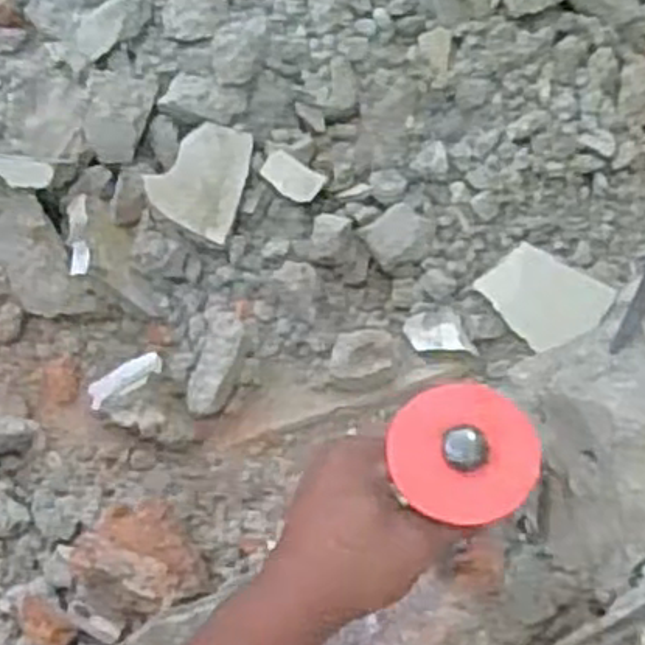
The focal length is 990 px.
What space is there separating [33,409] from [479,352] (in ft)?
1.281

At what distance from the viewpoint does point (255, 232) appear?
0.890 meters

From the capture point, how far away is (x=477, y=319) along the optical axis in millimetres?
868

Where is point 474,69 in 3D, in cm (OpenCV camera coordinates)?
(13.8, -22.9, 90.7)

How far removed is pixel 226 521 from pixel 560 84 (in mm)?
497

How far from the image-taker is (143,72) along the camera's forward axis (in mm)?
879

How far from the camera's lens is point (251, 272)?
2.901 feet

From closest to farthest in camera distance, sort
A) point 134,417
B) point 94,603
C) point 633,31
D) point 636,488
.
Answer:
point 636,488, point 94,603, point 134,417, point 633,31

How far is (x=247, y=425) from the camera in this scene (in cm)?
84.7

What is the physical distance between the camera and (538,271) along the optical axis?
0.862m

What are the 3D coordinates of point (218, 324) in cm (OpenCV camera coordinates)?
(-9.0, 0.2, 85.6)

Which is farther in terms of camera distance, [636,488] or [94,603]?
[94,603]

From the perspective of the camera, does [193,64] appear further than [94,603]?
Yes

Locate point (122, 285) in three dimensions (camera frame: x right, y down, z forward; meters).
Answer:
(-0.173, -0.032, 0.849)

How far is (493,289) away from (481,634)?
0.980 ft

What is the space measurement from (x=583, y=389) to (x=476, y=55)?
17.08 inches

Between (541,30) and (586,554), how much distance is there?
20.21 inches

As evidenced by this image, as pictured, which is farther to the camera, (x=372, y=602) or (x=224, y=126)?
(x=224, y=126)

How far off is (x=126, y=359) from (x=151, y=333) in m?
0.035

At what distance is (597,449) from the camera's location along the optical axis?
0.576 m

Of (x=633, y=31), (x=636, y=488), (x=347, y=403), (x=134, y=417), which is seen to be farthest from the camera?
(x=633, y=31)

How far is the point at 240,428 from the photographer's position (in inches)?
33.37

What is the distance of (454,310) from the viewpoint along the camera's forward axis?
875 millimetres
